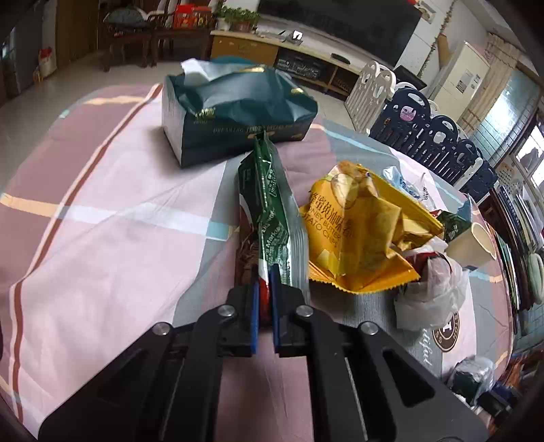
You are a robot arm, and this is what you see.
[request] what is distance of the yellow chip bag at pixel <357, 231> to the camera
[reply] 5.4 inches
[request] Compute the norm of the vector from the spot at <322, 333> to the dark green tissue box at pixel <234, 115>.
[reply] 6.7 inches
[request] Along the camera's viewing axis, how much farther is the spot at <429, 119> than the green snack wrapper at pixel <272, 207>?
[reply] 34.8 inches
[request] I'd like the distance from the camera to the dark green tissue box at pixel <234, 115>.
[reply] 6.5 inches
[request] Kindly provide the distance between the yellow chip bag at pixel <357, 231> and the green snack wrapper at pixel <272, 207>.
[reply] 2.5 inches
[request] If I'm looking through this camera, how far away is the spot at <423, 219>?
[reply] 5.4 inches
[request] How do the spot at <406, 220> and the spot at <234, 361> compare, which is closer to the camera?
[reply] The spot at <234, 361>
